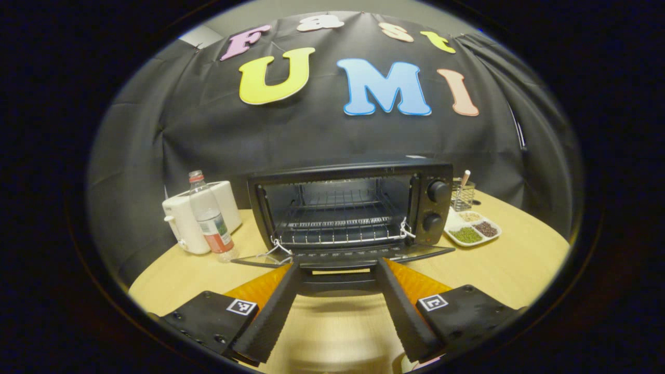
1. What distance is pixel (x=346, y=72) from the camera at? Say it as you would aloud.
four hundred ninety-three millimetres
2. Say the depth of pixel (x=389, y=108). Say it as you would aloud.
five hundred twenty-one millimetres
3. What's the depth of pixel (x=368, y=117) in this frame? Say it as you would aloud.
five hundred thirty-six millimetres
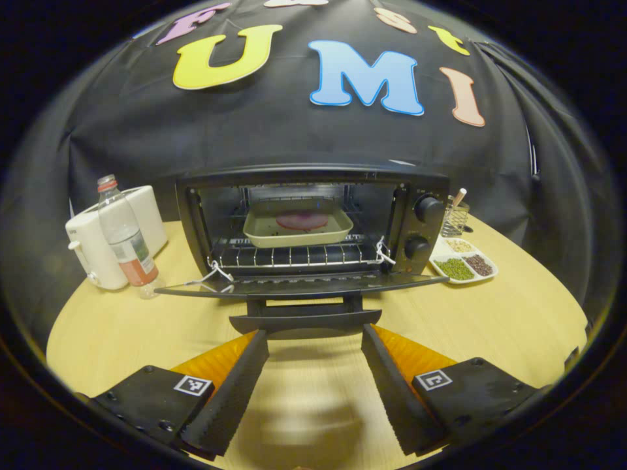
4. What distance is pixel (x=454, y=211) from the camera at? Say it as you would aloud.
four hundred forty-eight millimetres
5. Say the depth of pixel (x=343, y=322). Say it as you would aloud.
one hundred thirty-six millimetres
6. What's the depth of pixel (x=144, y=254) in this frame? Say it as you would aloud.
two hundred fifty-eight millimetres
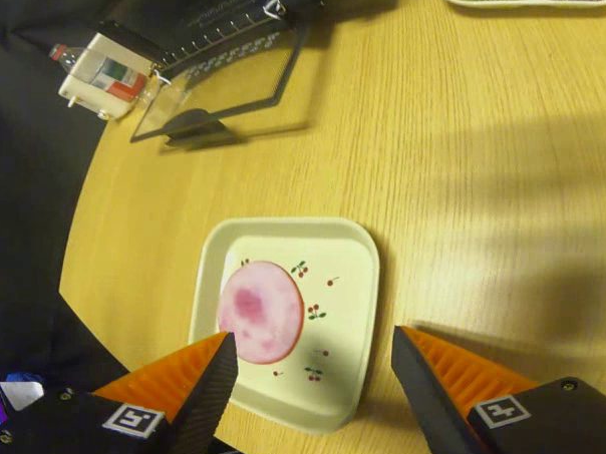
7. What distance is pixel (x=376, y=147) from the camera at? Say it as you would aloud.
two hundred seventeen millimetres
8. Say the depth of pixel (x=535, y=51). Say it as you would aloud.
one hundred fifty-nine millimetres
9. What's the depth of pixel (x=528, y=349) in this frame? Say it as you would aloud.
one hundred thirty millimetres
